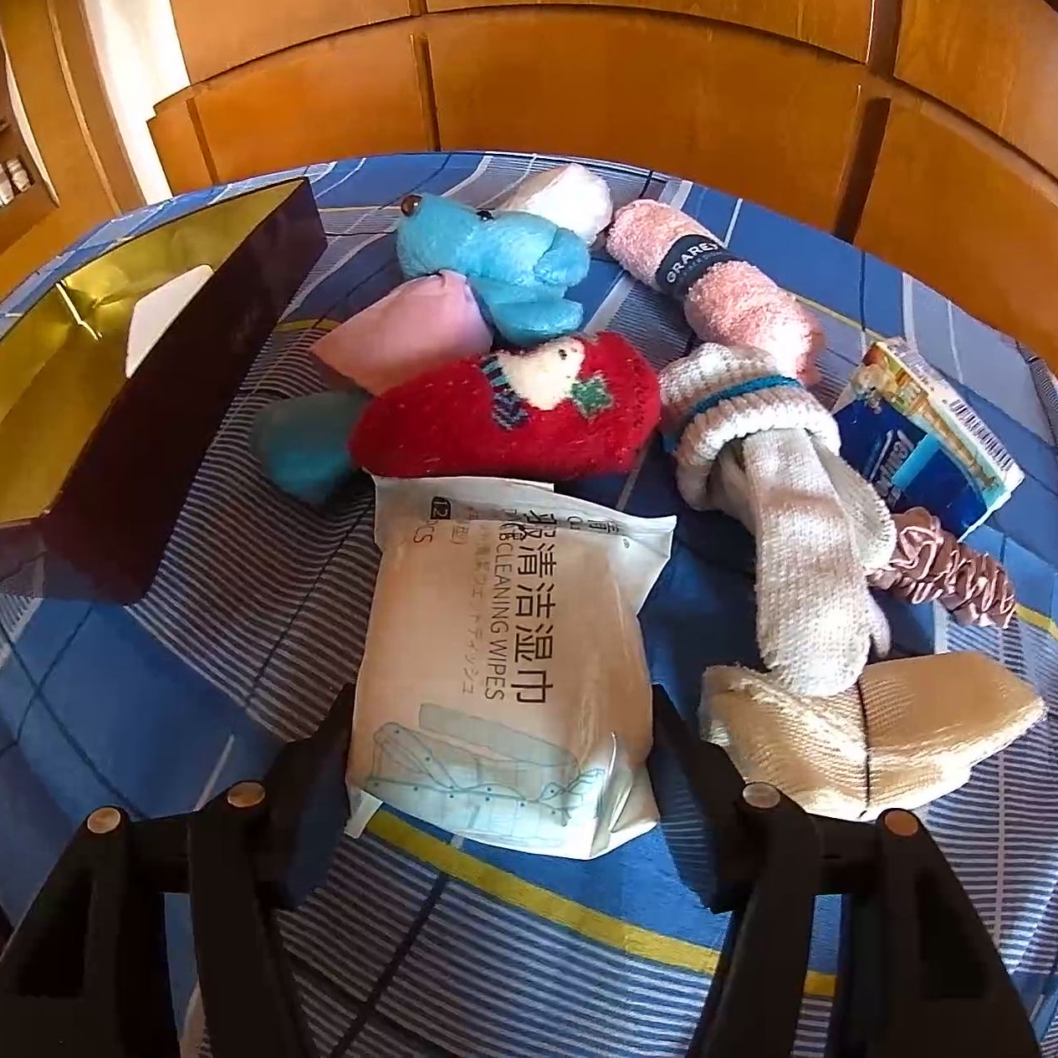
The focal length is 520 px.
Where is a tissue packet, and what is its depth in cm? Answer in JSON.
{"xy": [505, 686], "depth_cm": 10.4}
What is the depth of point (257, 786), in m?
0.075
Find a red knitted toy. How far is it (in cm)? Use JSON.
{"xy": [565, 410], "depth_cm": 13.9}
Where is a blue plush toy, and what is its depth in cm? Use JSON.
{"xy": [519, 263], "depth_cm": 16.6}
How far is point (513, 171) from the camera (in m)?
0.329
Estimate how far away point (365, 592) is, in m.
0.149
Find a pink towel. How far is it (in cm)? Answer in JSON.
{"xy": [426, 324], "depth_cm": 16.6}
